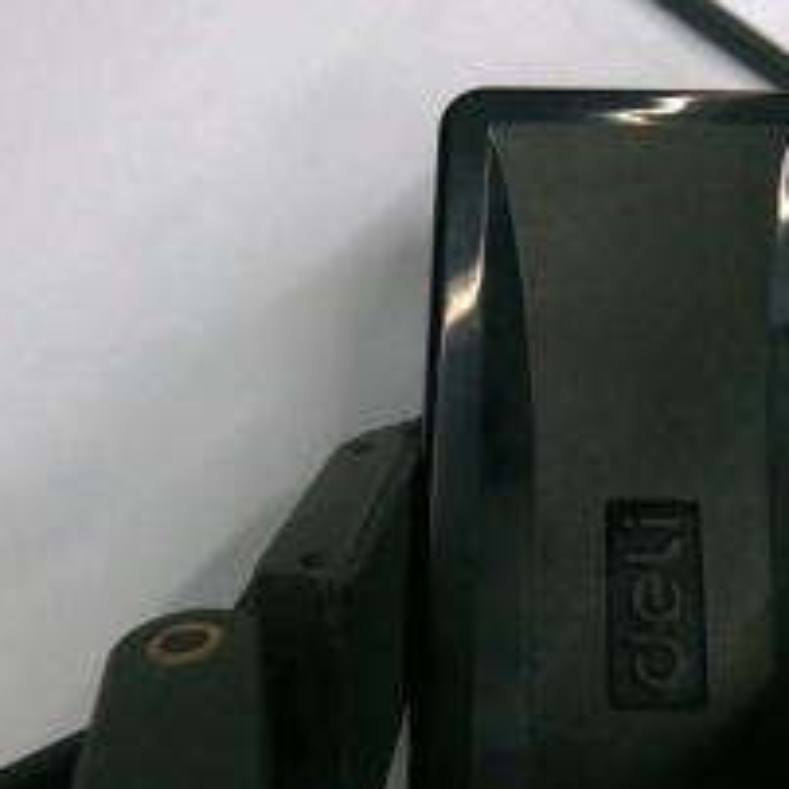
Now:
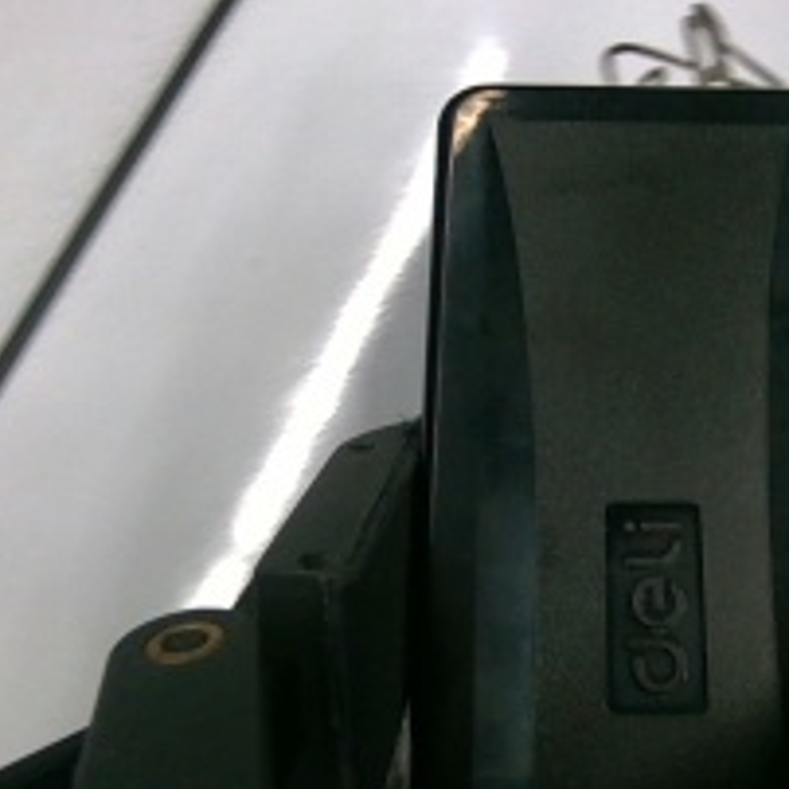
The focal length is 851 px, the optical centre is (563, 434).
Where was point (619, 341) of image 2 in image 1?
moved
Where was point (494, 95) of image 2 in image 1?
moved
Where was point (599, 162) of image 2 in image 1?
moved
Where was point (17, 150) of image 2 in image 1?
out of view
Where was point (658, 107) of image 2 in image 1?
moved
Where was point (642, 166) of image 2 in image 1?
moved
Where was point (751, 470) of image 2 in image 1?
moved
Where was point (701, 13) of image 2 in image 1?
out of view
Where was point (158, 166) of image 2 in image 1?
out of view
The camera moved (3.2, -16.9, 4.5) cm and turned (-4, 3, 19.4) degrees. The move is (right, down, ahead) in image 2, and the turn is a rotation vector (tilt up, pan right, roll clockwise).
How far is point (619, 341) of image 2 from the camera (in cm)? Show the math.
Same point in image 1: it moved, so can't triangulate
Depth ≈ 8.4 cm
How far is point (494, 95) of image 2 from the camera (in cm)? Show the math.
Same point in image 1: it moved, so can't triangulate
Depth ≈ 9.1 cm
